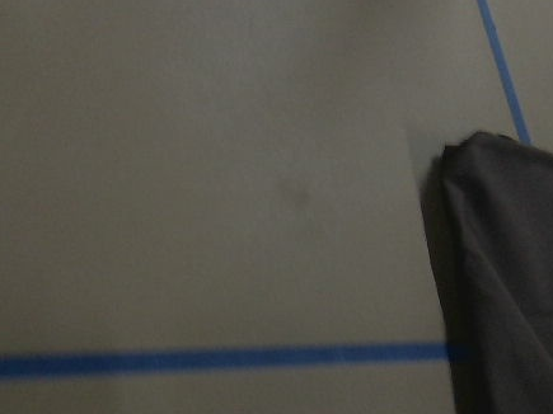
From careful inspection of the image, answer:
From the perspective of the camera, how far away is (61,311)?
9.86 inches

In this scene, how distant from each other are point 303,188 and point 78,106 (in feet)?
0.407

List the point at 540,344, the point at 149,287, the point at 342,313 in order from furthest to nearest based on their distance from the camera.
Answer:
1. the point at 540,344
2. the point at 342,313
3. the point at 149,287

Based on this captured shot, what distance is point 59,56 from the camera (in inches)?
11.97

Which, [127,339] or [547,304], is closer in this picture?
[127,339]

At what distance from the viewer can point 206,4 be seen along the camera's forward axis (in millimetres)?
355

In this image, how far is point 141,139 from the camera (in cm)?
30.1

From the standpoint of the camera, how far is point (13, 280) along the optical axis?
0.249 m

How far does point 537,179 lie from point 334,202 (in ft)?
0.495

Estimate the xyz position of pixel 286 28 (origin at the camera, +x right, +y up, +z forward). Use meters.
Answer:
(0.006, 0.110, 0.370)

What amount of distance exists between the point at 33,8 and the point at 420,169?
9.22 inches

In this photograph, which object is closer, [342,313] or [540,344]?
[342,313]

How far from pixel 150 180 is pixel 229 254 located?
5.4 cm

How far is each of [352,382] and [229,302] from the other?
71mm

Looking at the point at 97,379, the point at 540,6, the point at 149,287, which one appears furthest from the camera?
the point at 540,6

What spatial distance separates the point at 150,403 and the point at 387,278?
13.9cm

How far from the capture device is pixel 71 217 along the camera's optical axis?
270 mm

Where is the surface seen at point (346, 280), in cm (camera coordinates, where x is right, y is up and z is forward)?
(3.6, -3.8, 30.6)

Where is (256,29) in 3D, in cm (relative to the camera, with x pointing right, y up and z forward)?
(-1.2, 10.7, 36.0)

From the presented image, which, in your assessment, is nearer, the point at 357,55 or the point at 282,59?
the point at 282,59

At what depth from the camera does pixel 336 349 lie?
0.944ft

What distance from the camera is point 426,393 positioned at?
0.970ft

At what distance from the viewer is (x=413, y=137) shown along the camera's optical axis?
36.7cm
